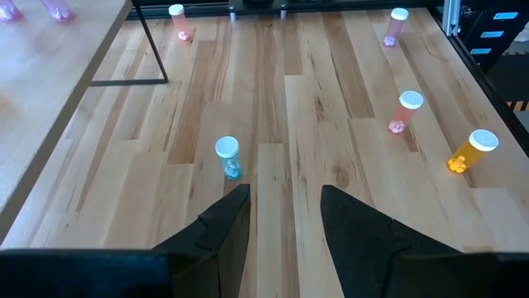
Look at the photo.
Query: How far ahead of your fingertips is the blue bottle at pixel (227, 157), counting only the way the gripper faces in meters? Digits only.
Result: 0.19
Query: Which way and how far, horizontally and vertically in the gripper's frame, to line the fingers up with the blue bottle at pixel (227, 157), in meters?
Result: left: 0.05 and down: 0.06
